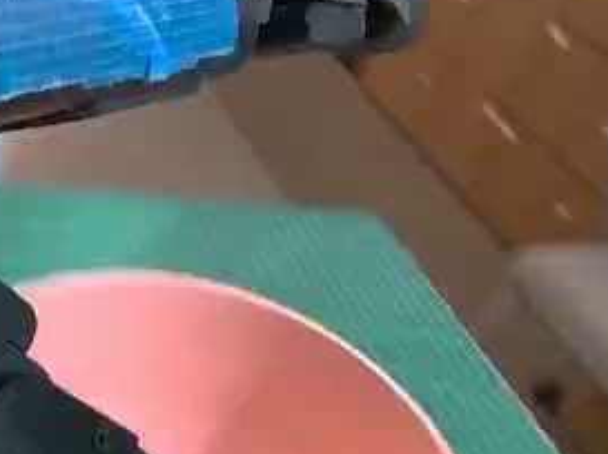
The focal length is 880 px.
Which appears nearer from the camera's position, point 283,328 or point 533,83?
point 283,328

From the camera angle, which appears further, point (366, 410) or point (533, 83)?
point (533, 83)

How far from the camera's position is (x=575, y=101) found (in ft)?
6.608

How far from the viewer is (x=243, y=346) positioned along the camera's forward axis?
0.361 m

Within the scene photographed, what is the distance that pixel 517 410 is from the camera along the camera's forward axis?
53.5 cm

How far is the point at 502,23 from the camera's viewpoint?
220.6 cm

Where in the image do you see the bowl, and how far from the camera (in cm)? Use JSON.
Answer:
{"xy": [319, 439], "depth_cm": 35.5}

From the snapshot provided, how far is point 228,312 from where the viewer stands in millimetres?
357

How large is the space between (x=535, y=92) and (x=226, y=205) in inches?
64.74

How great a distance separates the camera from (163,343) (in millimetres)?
353

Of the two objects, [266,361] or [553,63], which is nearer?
[266,361]

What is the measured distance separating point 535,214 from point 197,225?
5.388 ft

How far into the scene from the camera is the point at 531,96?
2.124 m

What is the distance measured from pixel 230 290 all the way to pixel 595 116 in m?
1.773

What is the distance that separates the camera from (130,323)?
0.343m

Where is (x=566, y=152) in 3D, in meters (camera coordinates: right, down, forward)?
(0.598, -0.171, 2.035)

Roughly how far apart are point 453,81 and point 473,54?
9.3 cm

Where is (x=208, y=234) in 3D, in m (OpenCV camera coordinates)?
(-0.064, 0.005, 0.574)
